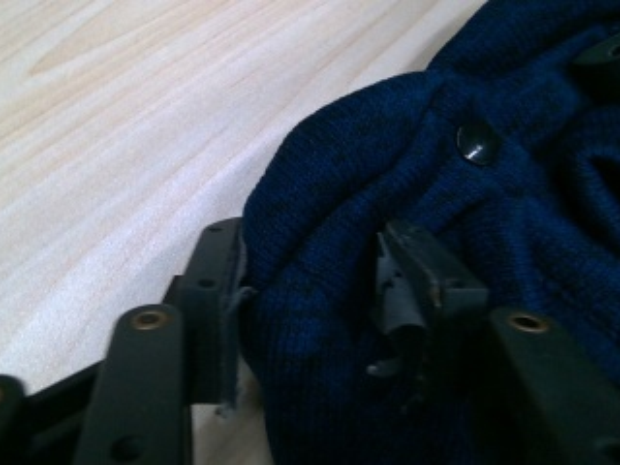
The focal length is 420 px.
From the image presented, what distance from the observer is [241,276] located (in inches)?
3.28

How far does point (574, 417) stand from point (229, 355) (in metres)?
0.051

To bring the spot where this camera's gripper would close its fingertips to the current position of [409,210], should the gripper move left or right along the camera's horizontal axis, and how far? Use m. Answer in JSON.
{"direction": "right", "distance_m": 0.022}

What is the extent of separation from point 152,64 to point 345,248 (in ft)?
0.299

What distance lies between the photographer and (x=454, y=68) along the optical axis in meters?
0.112

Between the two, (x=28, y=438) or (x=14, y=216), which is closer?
(x=28, y=438)

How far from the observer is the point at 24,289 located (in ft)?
0.336

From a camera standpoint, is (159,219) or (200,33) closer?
(159,219)

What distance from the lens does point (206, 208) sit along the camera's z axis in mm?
117

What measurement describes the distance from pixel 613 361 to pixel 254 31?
0.132m

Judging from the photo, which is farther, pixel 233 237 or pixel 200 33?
pixel 200 33

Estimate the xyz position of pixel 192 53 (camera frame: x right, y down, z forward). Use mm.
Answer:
(-38, -59, 134)

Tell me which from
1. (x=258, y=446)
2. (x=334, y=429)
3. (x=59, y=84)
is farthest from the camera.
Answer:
(x=59, y=84)

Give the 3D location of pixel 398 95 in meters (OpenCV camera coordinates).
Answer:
(0.019, -0.030, 0.095)

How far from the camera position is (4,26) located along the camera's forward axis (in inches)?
4.99

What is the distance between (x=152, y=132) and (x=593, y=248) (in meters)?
0.116

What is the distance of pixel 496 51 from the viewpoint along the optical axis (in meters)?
0.108

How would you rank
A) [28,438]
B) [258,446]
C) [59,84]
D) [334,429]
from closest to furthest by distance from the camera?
[28,438] → [334,429] → [258,446] → [59,84]

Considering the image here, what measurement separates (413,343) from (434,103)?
2.21 inches

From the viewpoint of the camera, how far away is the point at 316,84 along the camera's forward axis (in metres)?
0.137

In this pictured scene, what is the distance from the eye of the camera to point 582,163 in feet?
0.330

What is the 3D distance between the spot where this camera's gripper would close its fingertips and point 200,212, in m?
0.034

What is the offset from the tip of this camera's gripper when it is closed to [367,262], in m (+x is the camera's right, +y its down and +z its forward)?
(0.012, 0.000, -0.020)

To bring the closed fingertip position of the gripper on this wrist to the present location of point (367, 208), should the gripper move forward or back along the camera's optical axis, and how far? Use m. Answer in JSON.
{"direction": "back", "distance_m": 0.022}

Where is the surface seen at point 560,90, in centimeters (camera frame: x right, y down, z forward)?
(6.1, -3.5, 10.7)

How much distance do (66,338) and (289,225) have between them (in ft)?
0.213

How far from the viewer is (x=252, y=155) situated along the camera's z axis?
0.125 meters
